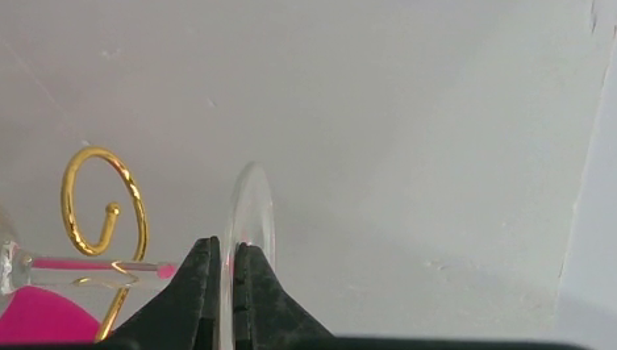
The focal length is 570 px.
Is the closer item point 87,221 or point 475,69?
point 475,69

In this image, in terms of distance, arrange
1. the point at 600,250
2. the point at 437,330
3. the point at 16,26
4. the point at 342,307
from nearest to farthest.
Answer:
the point at 16,26, the point at 600,250, the point at 342,307, the point at 437,330

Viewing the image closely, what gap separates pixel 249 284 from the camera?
107 mm

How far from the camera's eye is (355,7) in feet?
1.108

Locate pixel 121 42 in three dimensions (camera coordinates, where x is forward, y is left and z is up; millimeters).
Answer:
(336, 114, 81)

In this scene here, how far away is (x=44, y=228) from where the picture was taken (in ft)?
1.565

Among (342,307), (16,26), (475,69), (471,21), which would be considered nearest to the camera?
(16,26)

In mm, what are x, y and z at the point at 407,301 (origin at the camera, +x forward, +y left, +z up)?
(628, -104, -137)

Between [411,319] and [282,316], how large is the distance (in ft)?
1.957

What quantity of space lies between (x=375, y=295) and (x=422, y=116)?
263mm

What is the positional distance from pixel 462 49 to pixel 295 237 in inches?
8.94

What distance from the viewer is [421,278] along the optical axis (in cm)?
58.9

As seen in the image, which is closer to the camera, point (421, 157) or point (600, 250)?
point (421, 157)

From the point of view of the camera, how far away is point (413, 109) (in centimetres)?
40.6

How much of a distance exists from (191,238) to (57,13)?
0.247 metres

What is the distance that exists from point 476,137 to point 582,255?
22.1cm

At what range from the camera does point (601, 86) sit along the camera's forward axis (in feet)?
1.333

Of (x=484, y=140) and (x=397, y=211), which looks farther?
(x=397, y=211)

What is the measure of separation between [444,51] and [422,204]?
0.159 m

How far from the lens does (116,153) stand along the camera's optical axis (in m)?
0.410

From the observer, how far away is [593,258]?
1.897 feet

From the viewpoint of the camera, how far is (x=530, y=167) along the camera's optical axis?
467mm

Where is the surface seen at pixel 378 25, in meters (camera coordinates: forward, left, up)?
(0.349, -0.040, 0.089)
